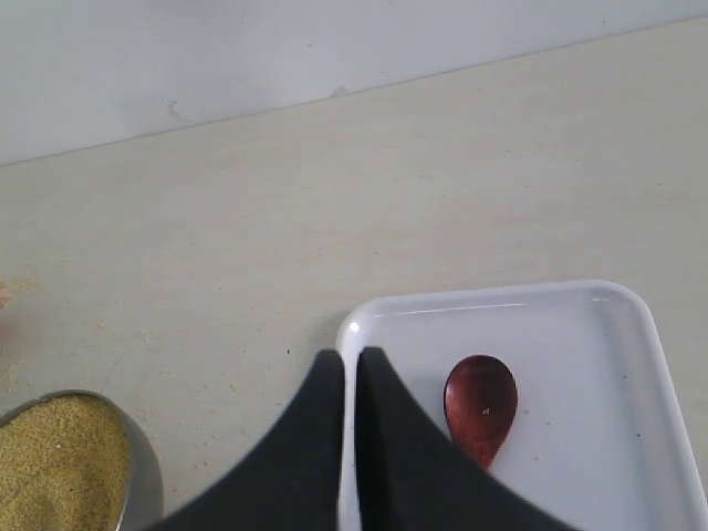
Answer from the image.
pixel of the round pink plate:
not in the image
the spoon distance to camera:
31.3 centimeters
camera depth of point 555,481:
28.5 centimeters
